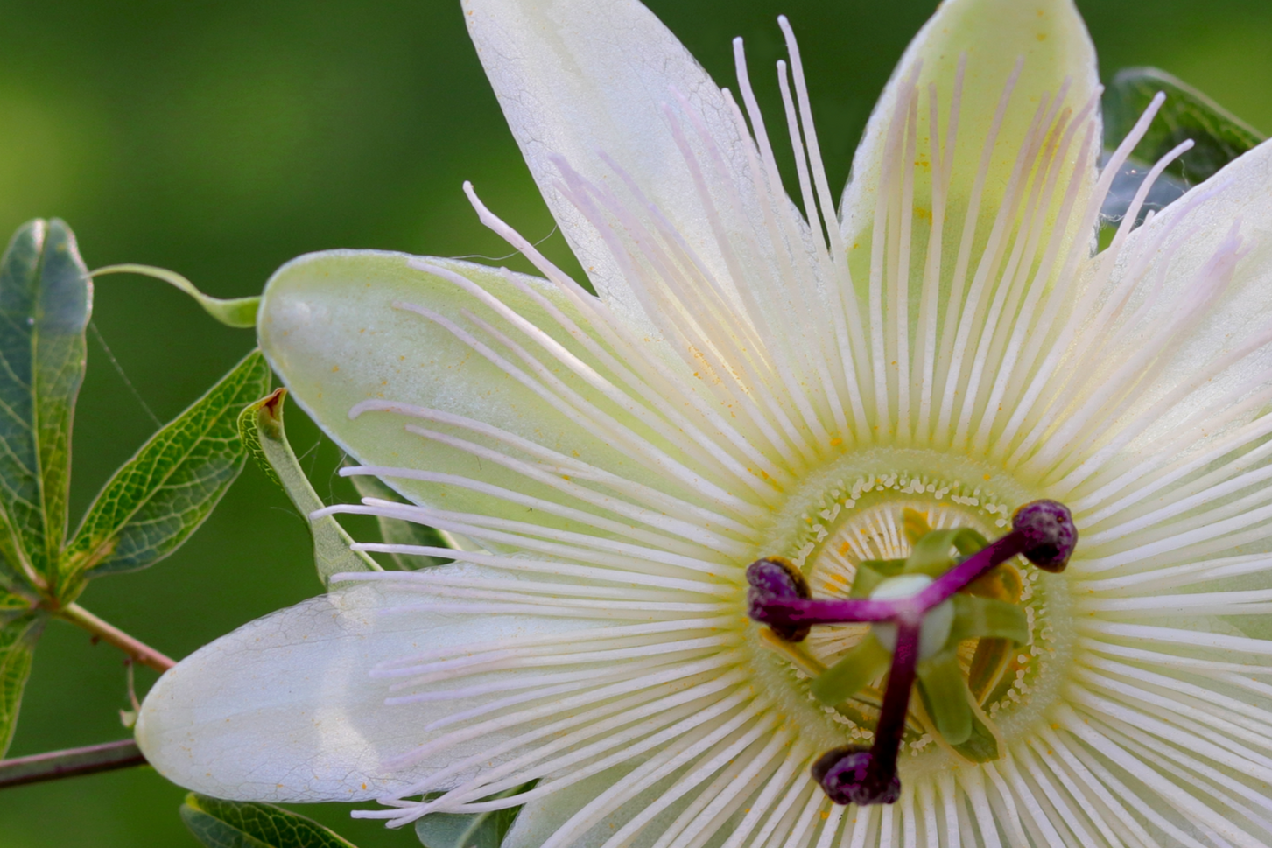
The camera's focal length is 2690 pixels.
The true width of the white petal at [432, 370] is 15 mm.
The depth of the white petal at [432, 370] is 168 mm.
